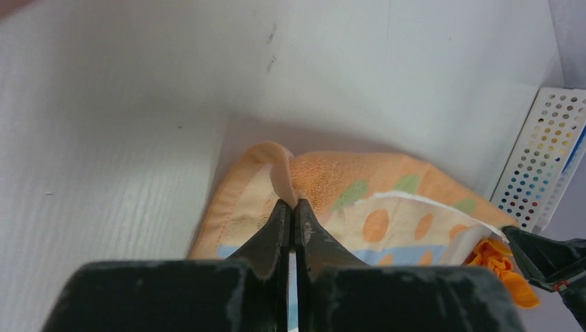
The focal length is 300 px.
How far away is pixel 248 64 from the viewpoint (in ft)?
0.548

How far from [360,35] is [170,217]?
0.176m

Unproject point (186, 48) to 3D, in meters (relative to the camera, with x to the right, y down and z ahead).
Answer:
(-0.054, -0.058, 0.144)

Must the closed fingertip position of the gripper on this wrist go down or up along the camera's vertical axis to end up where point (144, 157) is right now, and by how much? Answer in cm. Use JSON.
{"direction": "up", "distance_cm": 2.3}

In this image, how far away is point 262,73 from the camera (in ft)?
0.574

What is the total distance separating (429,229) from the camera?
428 millimetres

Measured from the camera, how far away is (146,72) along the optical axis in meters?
0.136

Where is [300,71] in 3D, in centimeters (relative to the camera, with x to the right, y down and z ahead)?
(0.2, -6.1, 19.1)

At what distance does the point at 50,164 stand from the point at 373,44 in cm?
21.3

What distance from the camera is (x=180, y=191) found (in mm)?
168

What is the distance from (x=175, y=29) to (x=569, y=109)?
653mm

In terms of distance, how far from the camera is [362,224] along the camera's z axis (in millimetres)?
305

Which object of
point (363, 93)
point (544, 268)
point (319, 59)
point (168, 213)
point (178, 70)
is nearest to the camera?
point (178, 70)

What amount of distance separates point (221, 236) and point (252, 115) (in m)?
0.080

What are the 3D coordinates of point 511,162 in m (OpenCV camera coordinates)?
(0.420, -0.010, 0.581)

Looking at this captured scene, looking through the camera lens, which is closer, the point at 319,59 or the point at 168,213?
the point at 168,213

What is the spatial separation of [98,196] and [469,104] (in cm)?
40.3

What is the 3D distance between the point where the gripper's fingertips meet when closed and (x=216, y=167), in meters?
0.057

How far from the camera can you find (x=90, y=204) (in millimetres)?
140

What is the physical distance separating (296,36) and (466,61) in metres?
0.247

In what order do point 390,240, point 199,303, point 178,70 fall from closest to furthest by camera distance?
1. point 199,303
2. point 178,70
3. point 390,240

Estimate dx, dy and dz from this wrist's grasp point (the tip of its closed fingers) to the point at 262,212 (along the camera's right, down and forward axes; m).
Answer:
(-0.022, 0.013, 0.059)

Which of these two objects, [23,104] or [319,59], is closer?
[23,104]

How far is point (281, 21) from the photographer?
17.0 cm

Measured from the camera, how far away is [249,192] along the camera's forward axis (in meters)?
0.195

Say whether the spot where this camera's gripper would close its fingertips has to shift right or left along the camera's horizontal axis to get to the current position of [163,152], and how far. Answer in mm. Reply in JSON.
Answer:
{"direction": "left", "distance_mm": 68}

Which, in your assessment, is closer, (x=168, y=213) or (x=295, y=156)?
(x=168, y=213)
